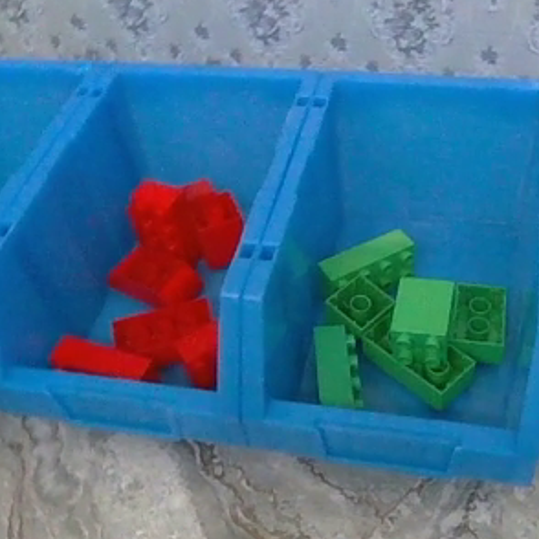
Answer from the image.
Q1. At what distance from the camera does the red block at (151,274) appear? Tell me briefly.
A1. The range from the camera to the red block at (151,274) is 48.9 cm.

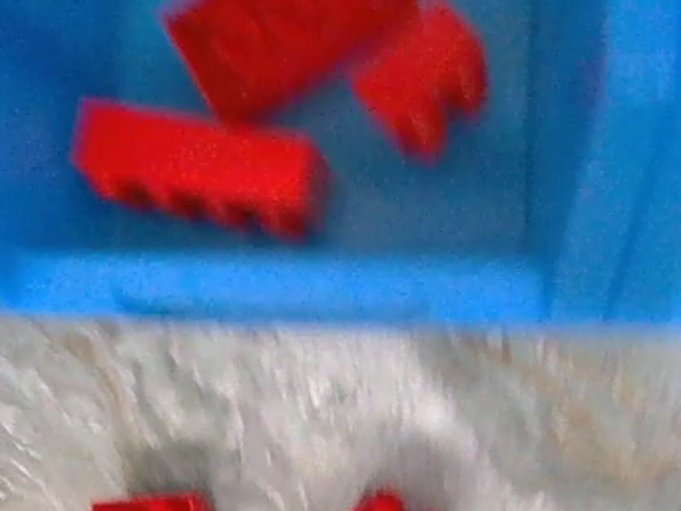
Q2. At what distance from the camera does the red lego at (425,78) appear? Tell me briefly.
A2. The range from the camera to the red lego at (425,78) is 19.8 cm.

